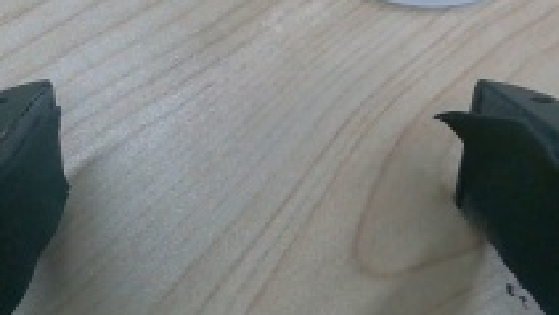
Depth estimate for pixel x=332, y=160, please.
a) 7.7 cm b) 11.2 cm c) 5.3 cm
b

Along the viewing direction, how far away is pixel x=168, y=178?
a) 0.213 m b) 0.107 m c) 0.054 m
b

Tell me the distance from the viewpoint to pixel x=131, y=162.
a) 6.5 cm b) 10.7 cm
b

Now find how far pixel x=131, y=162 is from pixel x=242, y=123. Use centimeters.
2.3 cm

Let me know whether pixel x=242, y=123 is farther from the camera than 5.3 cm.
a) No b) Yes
b

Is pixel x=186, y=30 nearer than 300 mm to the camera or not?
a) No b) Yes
b

